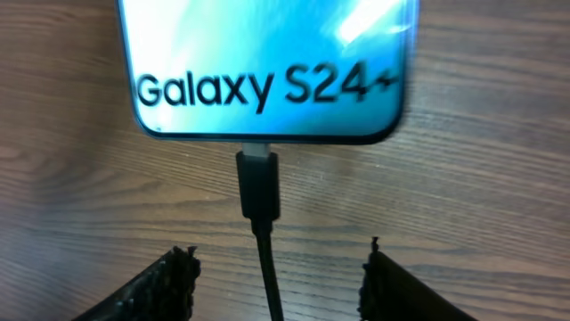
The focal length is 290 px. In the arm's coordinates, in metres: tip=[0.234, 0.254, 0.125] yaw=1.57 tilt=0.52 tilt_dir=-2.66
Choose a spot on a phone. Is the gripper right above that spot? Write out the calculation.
Phone: pixel (276, 70)
Where the gripper would land: (326, 209)
Offset right in the picture ≈ 0.004 m
Offset up in the picture ≈ 0.056 m
Picture right, in the arm's axes = (cos(yaw), sin(yaw)) = (cos(1.57), sin(1.57)) = (0.001, 1.000)
Picture up, in the arm's axes = (-sin(yaw), cos(yaw)) = (-1.000, 0.001)
Move = offset right × picture right + offset up × picture up = 0.004 × (0.001, 1.000) + 0.056 × (-1.000, 0.001) = (-0.056, 0.004) m
Goal = tip + move = (0.234, 0.254) + (-0.056, 0.004) = (0.178, 0.258) m
Length of the move = √((-0.056)² + 0.004²) = 0.056 m
Lined up (within 0.02 m)? 0.056 ≥ 0.02, so no
